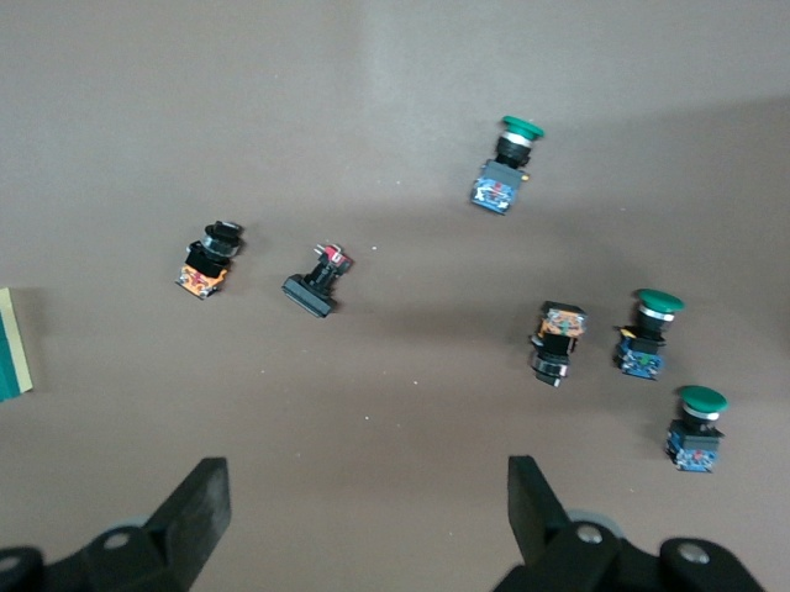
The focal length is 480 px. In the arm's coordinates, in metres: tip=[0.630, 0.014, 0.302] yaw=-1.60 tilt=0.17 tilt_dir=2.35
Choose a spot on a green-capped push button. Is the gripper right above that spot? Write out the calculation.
Green-capped push button: at (516, 126)
Going straight down, the gripper lands at: (421, 282)
Offset right in the picture ≈ 0.080 m
Offset up in the picture ≈ 0.141 m
Picture right, in the arm's axes = (cos(yaw), sin(yaw)) = (cos(-1.60), sin(-1.60)) = (-0.029, -1.000)
Picture up, in the arm's axes = (-sin(yaw), cos(yaw)) = (1.000, -0.029)
Move = offset right * picture right + offset up * picture up = 0.080 * (-0.029, -1.000) + 0.141 * (1.000, -0.029) = (0.139, -0.084) m
Goal = tip + move = (0.630, 0.014) + (0.139, -0.084) = (0.769, -0.070) m
Length of the move = sqrt(0.139^2 + (-0.084)^2) = 0.162 m
Lined up (within 0.02 m)? 0.162 >= 0.02, so no
